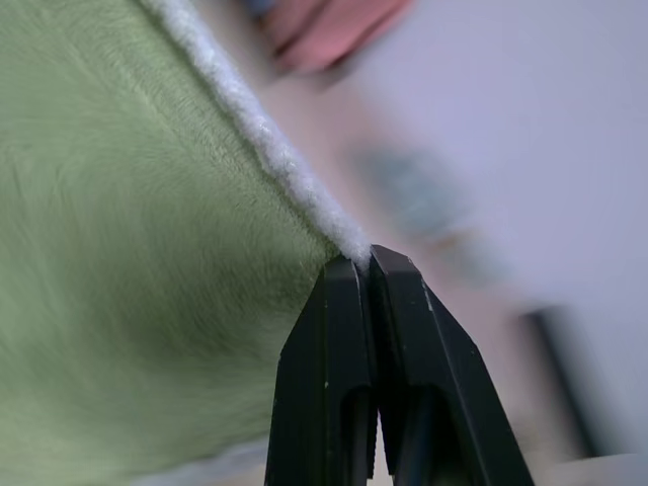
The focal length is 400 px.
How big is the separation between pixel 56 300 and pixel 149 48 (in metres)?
0.072

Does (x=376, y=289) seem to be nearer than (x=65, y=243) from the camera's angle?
Yes

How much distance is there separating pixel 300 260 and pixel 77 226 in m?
0.062

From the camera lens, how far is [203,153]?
9.5 centimetres

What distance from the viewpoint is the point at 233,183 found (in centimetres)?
9.6

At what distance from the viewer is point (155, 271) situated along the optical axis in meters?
0.102

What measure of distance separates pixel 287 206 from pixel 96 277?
0.188 feet

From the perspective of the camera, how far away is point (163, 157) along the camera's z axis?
0.321 ft

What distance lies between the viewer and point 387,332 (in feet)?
0.223

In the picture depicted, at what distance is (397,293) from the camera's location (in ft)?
0.237

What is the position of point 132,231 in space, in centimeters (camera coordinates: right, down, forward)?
(-4.8, -0.3, 10.3)

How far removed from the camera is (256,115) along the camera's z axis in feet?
0.289

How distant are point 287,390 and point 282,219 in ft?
0.140

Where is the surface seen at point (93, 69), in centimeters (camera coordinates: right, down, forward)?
(-5.5, -4.2, 9.6)

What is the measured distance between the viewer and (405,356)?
62mm

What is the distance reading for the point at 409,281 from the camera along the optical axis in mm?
76

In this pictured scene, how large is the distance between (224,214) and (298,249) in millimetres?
21

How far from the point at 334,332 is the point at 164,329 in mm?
57

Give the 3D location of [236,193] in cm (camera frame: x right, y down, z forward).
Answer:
(-2.0, -1.2, 9.6)
